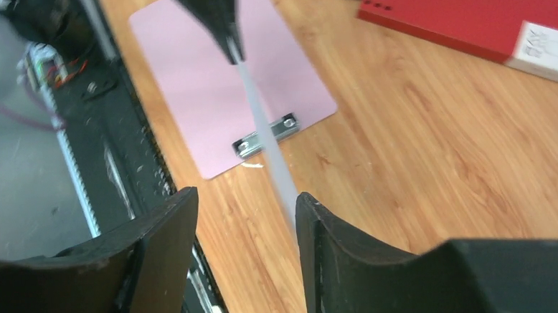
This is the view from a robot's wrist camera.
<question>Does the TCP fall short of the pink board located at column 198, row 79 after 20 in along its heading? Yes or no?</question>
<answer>no</answer>
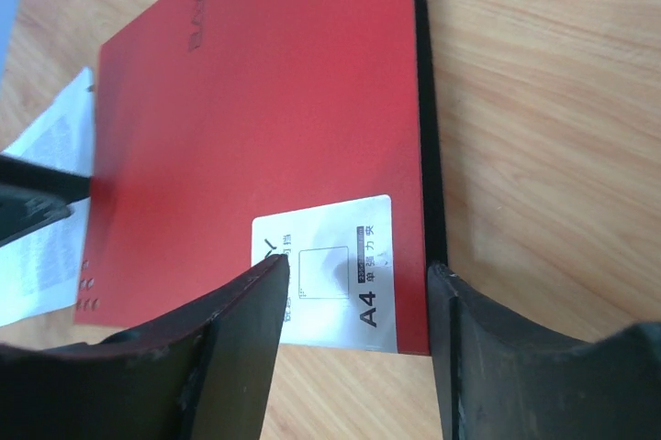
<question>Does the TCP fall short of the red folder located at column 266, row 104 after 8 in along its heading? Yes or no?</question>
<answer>no</answer>
